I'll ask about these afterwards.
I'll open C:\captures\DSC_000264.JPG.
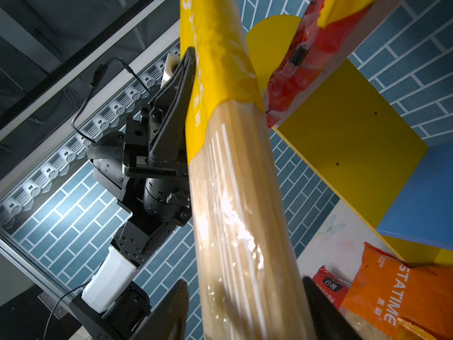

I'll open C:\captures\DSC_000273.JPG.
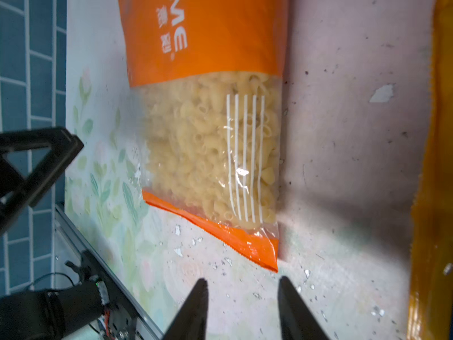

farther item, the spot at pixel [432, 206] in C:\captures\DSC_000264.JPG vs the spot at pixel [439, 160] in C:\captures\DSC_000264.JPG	the spot at pixel [439, 160] in C:\captures\DSC_000264.JPG
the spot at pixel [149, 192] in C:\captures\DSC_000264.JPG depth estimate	22.7 centimetres
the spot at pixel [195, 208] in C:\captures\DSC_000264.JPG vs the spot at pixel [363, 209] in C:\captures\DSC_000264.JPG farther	the spot at pixel [363, 209] in C:\captures\DSC_000264.JPG
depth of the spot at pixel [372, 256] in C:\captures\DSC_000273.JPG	11.4 centimetres
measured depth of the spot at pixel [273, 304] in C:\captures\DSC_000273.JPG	6.7 centimetres
